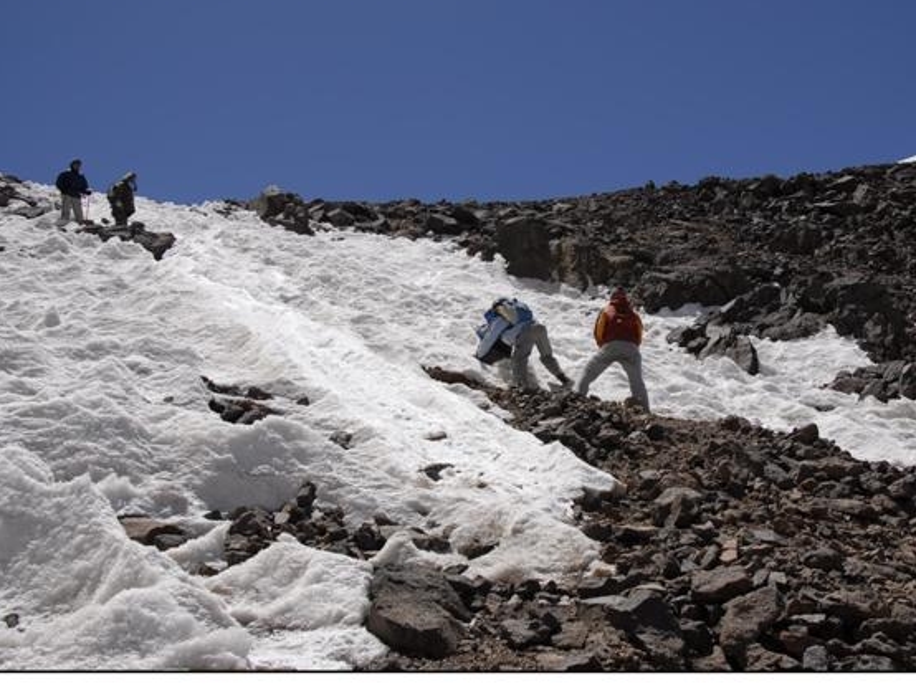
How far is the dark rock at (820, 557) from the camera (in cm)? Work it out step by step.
Endpoints: (803, 554), (842, 562)
Actual size ≈ 32.2 cm
Apparent size = √((842 - 803)² + (562 - 554)²) = 40 px
Focal length ≈ 1000 px
Depth = focal length × actual size / apparent size = 1000 × 32.2 / 40 = 805.0 cm
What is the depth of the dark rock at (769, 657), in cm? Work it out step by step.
Endpoints: (746, 661), (800, 663)
Actual size ≈ 35.0 cm
Apparent size = √((800 - 746)² + (663 - 661)²) = 54 px
Depth = focal length × actual size / apparent size = 1000 × 35.0 / 54 = 648.1 cm
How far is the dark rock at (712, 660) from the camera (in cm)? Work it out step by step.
Endpoints: (692, 666), (732, 666)
Actual size ≈ 26.1 cm
Apparent size = 732 - 692 = 40 px
Depth = focal length × actual size / apparent size = 1000 × 26.1 / 40 = 652.5 cm
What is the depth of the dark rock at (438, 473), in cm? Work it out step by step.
Endpoints: (422, 468), (452, 468)
Actual size ≈ 29.3 cm
Apparent size = 452 - 422 = 30 px
Depth = focal length × actual size / apparent size = 1000 × 29.3 / 30 = 976.7 cm
